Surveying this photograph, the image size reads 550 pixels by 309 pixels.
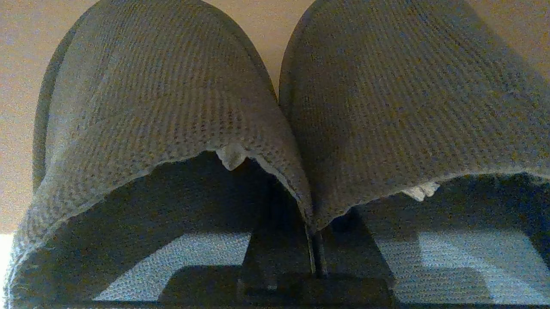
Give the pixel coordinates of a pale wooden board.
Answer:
(17, 107)

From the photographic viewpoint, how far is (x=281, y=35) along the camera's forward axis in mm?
195
